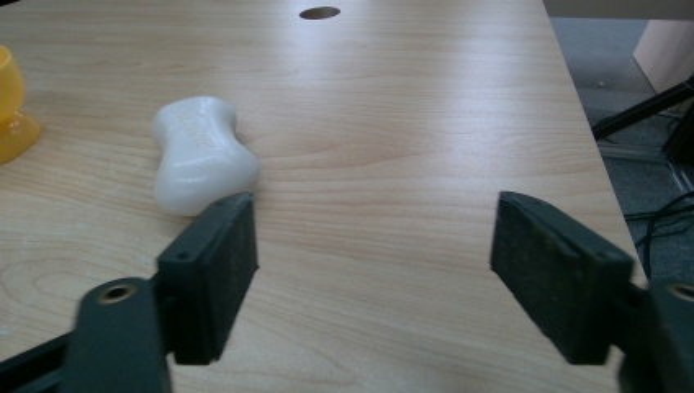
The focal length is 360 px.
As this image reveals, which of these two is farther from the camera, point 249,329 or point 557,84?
point 557,84

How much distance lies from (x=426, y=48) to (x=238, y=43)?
0.639 ft

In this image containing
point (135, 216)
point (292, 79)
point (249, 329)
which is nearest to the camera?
point (249, 329)

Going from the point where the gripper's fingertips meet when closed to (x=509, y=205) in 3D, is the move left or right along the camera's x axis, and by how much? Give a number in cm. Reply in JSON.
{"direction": "right", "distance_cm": 3.2}

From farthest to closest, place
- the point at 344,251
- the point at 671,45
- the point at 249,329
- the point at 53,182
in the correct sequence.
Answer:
the point at 671,45 > the point at 53,182 > the point at 344,251 > the point at 249,329

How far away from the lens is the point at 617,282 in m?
0.07

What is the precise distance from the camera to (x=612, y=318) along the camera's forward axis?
67mm

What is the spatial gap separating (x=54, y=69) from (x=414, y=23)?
0.37 meters

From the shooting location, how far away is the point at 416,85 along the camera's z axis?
10.55 inches

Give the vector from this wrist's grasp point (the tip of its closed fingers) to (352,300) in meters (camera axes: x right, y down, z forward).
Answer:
(-0.006, 0.035, 0.029)

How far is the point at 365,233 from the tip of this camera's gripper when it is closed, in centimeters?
5.5

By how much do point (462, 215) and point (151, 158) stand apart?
19.1cm

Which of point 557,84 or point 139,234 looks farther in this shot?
point 557,84

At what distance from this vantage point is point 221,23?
0.43 meters

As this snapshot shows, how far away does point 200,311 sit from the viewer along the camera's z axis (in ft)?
0.22

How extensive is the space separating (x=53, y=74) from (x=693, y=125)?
1.57 metres

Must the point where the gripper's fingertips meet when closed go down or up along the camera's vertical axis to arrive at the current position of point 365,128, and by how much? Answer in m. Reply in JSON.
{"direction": "up", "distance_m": 0.050}

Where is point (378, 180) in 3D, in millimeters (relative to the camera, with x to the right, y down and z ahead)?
(18, -8, 193)

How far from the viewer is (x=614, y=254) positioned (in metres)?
0.07

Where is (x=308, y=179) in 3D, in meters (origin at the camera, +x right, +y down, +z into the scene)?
(-0.021, -0.009, 0.198)

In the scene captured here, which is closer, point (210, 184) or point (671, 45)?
point (210, 184)

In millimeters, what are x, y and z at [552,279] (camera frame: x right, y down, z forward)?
(44, 18, 75)

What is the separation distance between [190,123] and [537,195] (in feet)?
0.61

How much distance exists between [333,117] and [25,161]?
0.681 feet

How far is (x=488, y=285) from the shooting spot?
0.14 metres

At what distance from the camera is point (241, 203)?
88 mm

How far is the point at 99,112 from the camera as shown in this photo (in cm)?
27.9
